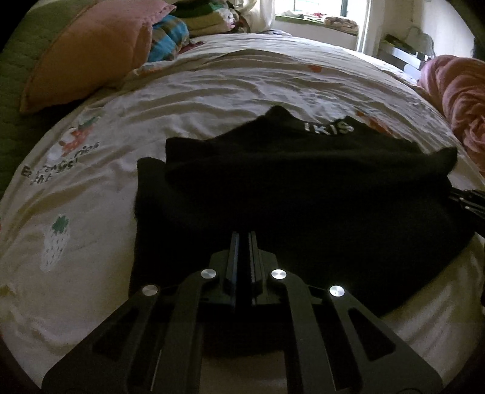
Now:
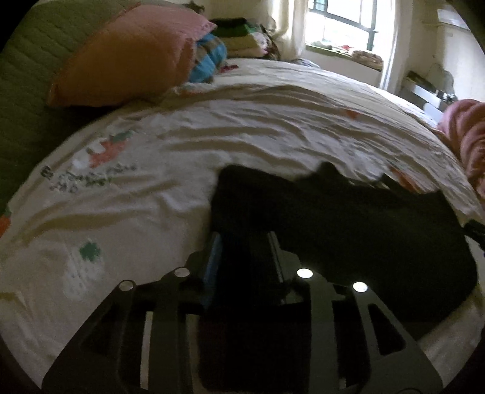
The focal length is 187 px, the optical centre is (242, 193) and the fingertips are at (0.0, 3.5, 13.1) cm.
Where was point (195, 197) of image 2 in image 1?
[146, 156]
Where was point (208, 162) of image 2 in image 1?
[160, 126]
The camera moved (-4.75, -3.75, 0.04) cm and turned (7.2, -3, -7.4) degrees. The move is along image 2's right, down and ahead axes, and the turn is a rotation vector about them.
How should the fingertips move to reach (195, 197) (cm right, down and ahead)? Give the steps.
In image 1: (146, 156)
Lens distortion: too large to triangulate
Estimated depth ≈ 21.7 cm
Right of the camera = (x − centre x) × depth ÷ focal length = (195 − 242) × 21.7 ÷ 187 = -5.5 cm
Down from the camera = (y − centre y) × depth ÷ focal length = (197 − 193) × 21.7 ÷ 187 = 0.5 cm
From the fingertips = (right, down, depth) − fingertips = (-5.5, 0.5, 21.7) − (0.0, 3.5, 13.1) = (-5.5, -3.0, 8.6) cm
Between the fingers? no
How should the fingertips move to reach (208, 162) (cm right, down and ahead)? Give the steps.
In image 1: (160, 126)
Lens distortion: too large to triangulate
Estimated depth ≈ 26.0 cm
Right of the camera = (x − centre x) × depth ÷ focal length = (208 − 242) × 26.0 ÷ 187 = -4.7 cm
Down from the camera = (y − centre y) × depth ÷ focal length = (162 − 193) × 26.0 ÷ 187 = -4.3 cm
From the fingertips = (right, down, depth) − fingertips = (-4.7, -4.3, 26.0) − (0.0, 3.5, 13.1) = (-4.7, -7.8, 12.9) cm
Between the fingers? no
